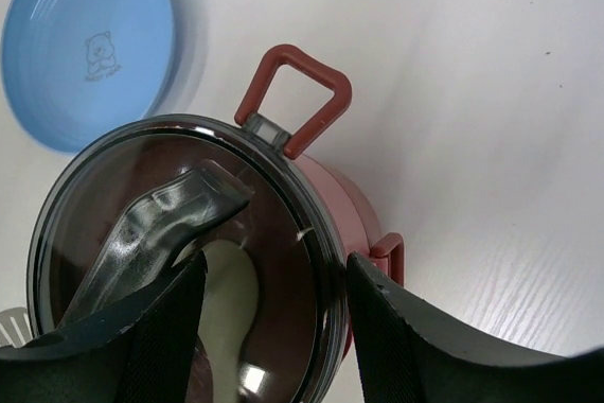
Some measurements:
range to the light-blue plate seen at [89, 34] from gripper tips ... 35.4 cm
